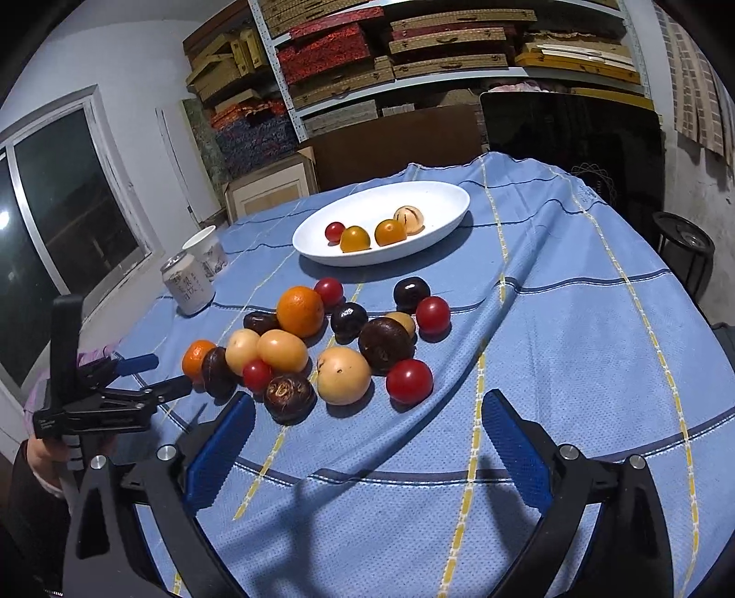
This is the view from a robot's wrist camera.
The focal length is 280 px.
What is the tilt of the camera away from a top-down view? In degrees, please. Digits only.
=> 54
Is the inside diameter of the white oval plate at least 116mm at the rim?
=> yes
